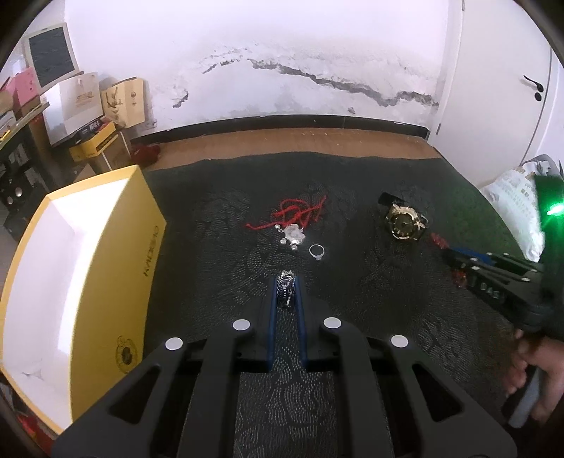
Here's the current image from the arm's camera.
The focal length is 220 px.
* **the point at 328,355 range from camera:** 6.7 centimetres
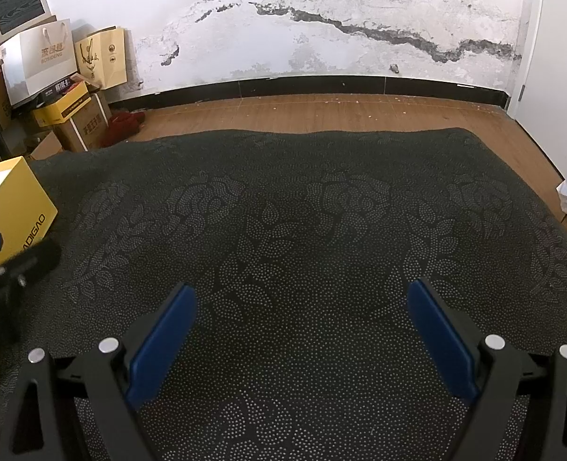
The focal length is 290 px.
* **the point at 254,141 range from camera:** 38.5 centimetres
